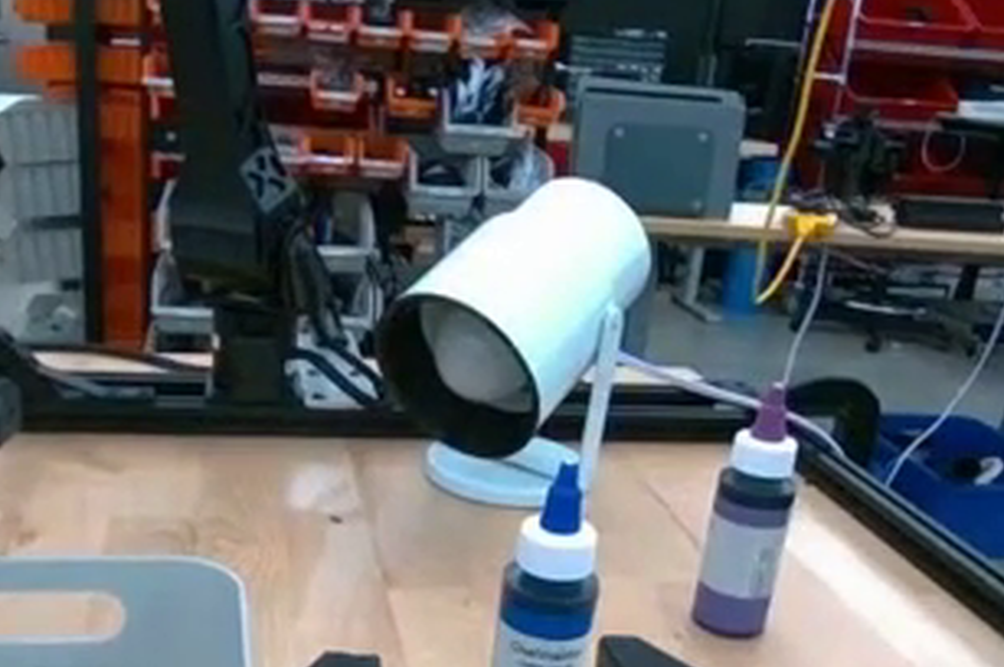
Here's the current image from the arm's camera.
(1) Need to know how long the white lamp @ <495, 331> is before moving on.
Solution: About 0.180 meters
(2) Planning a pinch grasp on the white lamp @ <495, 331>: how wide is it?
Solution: About 0.122 meters
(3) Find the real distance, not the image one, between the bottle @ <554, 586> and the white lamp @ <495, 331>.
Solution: About 0.197 meters
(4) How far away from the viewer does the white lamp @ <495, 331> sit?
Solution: About 0.518 meters
